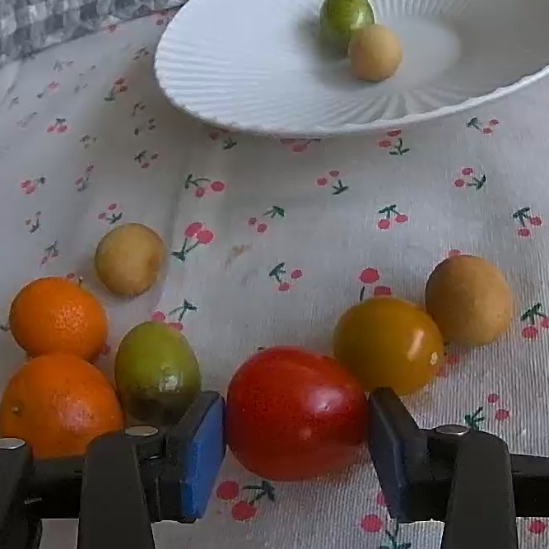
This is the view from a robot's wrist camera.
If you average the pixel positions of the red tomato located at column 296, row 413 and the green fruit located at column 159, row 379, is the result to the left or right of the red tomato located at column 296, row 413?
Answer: Left.
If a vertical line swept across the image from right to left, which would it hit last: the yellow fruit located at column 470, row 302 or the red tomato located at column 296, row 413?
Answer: The red tomato.
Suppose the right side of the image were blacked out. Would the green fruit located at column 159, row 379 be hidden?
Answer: No.
